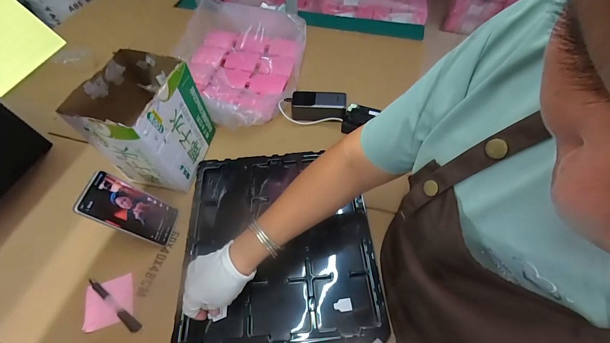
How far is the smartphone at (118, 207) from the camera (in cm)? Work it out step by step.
Edge pixels: (83, 190), (173, 229)
Actual size across the line of sight ~ 17.1 cm
Size in the image = sqrt((173 - 83)**2 + (229 - 190)**2) = 98 px
Focal length ~ 290 px
Distance = focal length * actual size / size in the image = 290 * 17.1 / 98 = 50.6 cm
